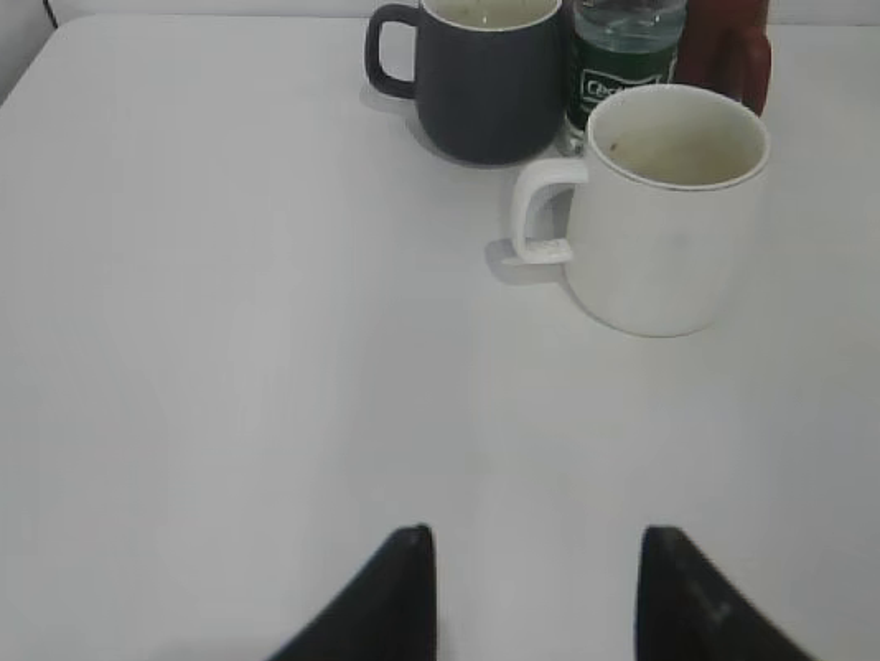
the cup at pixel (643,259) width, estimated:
4 inches
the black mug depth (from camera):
18 inches
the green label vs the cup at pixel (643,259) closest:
The cup
